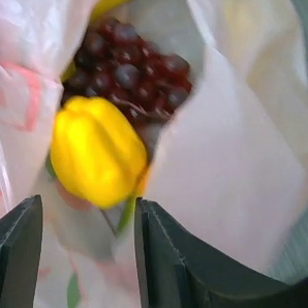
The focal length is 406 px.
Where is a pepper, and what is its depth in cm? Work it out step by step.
Location: (97, 151)
Edge pixels: (62, 107), (127, 199)
Size in pixels = √((127 - 62)² + (199 - 107)²) = 113 px
Physical size ≈ 9.1 cm
Distance = focal length · physical size / size in pixels = 406 · 9.1 / 113 = 32.7 cm
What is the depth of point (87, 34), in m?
0.370
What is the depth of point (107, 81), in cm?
34.4
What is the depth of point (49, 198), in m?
0.383
